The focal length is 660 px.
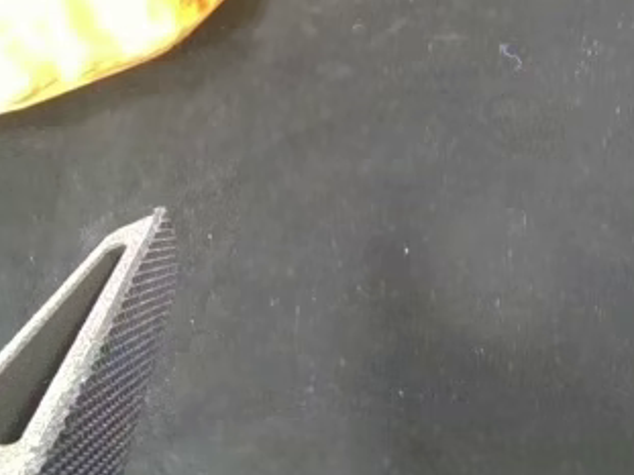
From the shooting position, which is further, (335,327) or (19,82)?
(19,82)

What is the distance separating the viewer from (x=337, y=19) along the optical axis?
0.815 ft

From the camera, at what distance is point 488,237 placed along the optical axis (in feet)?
0.684

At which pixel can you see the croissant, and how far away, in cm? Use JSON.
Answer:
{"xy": [86, 1], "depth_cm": 22.2}

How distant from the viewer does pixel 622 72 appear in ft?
0.757

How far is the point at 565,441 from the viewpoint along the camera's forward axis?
0.180 m

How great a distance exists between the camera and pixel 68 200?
0.224m

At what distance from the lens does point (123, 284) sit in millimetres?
107

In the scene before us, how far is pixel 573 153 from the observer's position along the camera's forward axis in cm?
21.9

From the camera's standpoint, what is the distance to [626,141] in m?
0.219

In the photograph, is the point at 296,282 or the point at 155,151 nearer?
the point at 296,282

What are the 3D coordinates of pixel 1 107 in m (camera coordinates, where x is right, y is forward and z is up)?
(-0.105, 0.231, 0.043)

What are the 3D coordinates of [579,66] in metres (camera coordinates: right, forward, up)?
(0.094, 0.233, 0.061)

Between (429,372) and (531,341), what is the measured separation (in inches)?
1.27

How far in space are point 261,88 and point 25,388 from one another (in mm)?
165

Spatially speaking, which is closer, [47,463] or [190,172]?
[47,463]

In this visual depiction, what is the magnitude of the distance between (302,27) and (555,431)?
0.165m

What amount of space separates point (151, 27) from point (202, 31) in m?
0.025
